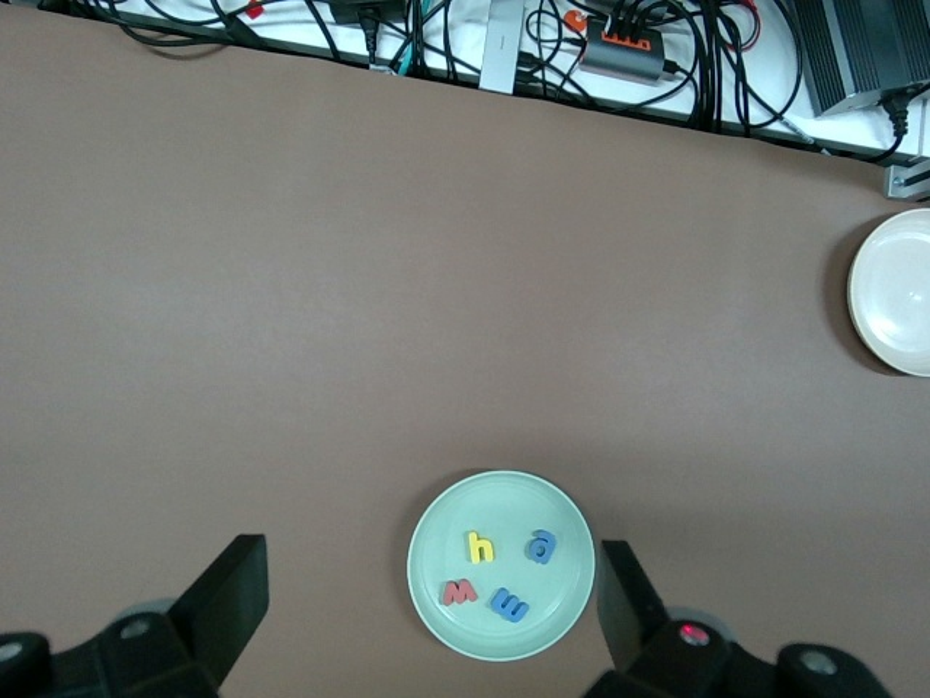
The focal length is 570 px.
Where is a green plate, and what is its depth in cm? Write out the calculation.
Position in the image: (502, 502)
Edges: (501, 471), (501, 660)
Apparent size = 660 - 471 = 189 px
Actual size ~ 19.7 cm
Distance = focal length * actual size / apparent size = 570 * 19.7 / 189 = 59.4 cm
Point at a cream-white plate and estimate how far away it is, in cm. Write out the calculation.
Position in the image: (894, 291)
Edges: (887, 220), (887, 364)
Apparent size = 364 - 220 = 144 px
Actual size ~ 17.1 cm
Distance = focal length * actual size / apparent size = 570 * 17.1 / 144 = 67.7 cm
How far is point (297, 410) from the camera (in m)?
0.60
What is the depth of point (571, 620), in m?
0.59
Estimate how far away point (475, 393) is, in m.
0.62
